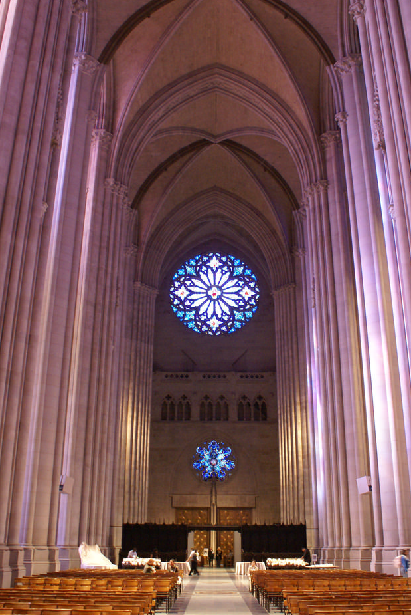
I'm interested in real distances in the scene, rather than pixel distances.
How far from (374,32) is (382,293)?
612 cm

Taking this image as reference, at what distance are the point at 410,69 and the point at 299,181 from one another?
1612cm

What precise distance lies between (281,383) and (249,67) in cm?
1550

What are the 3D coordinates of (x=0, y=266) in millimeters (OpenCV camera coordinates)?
(-3715, -750, 11243)

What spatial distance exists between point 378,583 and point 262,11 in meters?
19.0

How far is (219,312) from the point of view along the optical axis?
37.2 m

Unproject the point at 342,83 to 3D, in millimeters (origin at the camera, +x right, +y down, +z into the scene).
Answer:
(4187, -6818, 18579)

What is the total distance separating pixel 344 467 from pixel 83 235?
1130cm

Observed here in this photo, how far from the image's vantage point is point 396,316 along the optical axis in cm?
1261

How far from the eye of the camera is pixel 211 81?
2516cm

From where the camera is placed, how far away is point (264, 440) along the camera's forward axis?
1374 inches

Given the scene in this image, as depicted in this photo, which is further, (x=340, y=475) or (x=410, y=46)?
(x=340, y=475)

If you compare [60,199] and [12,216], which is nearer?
[12,216]

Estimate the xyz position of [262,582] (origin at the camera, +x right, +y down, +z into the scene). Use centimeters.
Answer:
(114, 545, 1254)

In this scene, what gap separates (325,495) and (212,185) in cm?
1812

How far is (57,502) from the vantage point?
14.0 metres

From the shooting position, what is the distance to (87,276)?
782 inches

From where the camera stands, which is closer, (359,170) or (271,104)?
(359,170)

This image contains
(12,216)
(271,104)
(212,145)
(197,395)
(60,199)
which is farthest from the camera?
(197,395)

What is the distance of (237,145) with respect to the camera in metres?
29.7

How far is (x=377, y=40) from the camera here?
13.6 m

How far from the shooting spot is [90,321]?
20014 millimetres

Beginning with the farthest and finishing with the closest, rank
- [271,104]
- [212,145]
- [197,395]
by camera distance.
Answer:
[197,395] → [212,145] → [271,104]
